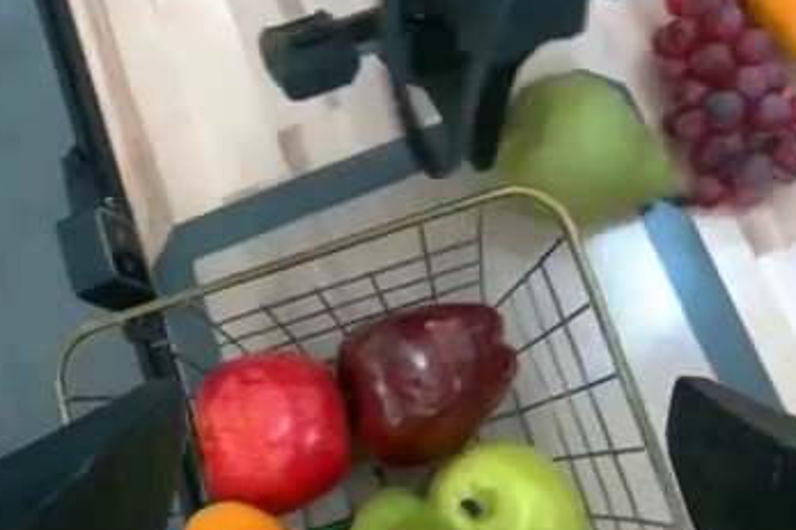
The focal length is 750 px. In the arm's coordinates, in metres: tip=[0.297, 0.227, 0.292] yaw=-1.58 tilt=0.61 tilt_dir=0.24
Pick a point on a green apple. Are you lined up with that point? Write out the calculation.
Green apple: pixel (501, 496)
Going straight down, the gripper lands at: (465, 441)
Gap right in the picture ≈ 0.015 m
Gap up in the picture ≈ -0.024 m
Picture right, in the arm's axes = (cos(yaw), sin(yaw)) = (cos(-1.58), sin(-1.58)) = (-0.009, -1.000)
Picture up, in the arm's axes = (-sin(yaw), cos(yaw)) = (1.000, -0.009)
Move = gap right * picture right + gap up * picture up = 0.015 * (-0.009, -1.000) + (-0.024) * (1.000, -0.009) = (-0.024, -0.015) m
New position = tip + move = (0.297, 0.227) + (-0.024, -0.015) = (0.273, 0.212) m
Length of the move = sqrt((-0.024)^2 + (-0.015)^2) = 0.028 m
Lined up (within 0.02 m)? 0.028 >= 0.02, so no
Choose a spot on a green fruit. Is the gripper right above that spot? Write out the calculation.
Green fruit: pixel (583, 152)
Going straight down, the gripper lands at: (465, 441)
Gap right in the picture ≈ 0.061 m
Gap up in the picture ≈ 0.134 m
Picture right, in the arm's axes = (cos(yaw), sin(yaw)) = (cos(-1.58), sin(-1.58)) = (-0.009, -1.000)
Picture up, in the arm's axes = (-sin(yaw), cos(yaw)) = (1.000, -0.009)
Move = gap right * picture right + gap up * picture up = 0.061 * (-0.009, -1.000) + 0.134 * (1.000, -0.009) = (0.133, -0.062) m
New position = tip + move = (0.297, 0.227) + (0.133, -0.062) = (0.430, 0.165) m
Length of the move = sqrt(0.133^2 + (-0.062)^2) = 0.147 m
Lined up (within 0.02 m)? 0.147 >= 0.02, so no
